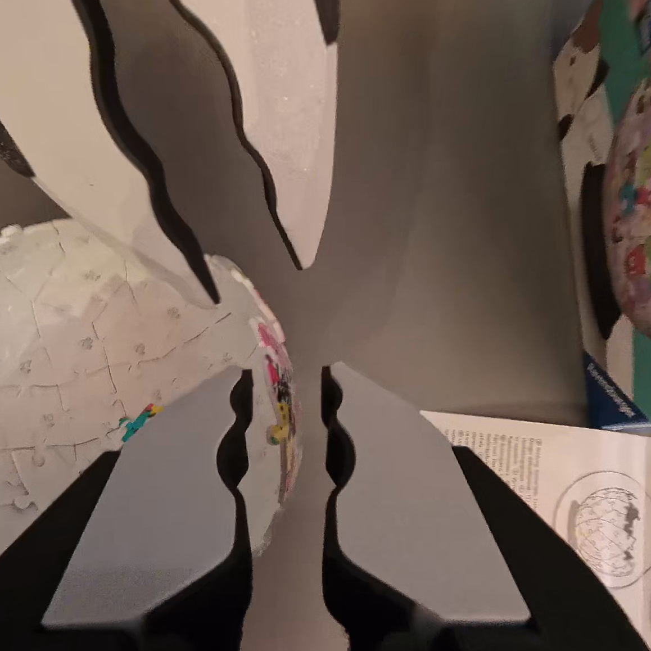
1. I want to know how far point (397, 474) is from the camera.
Approximately 8.6 centimetres
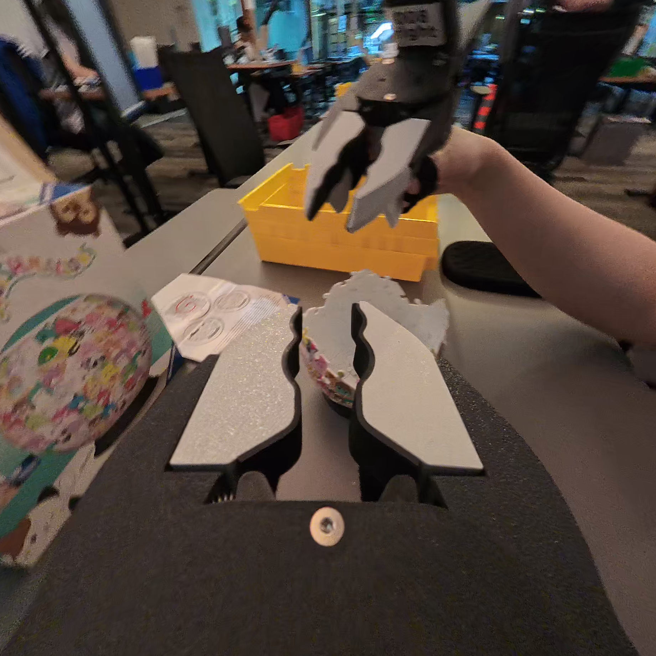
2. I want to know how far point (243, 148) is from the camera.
Approximately 129.2 centimetres
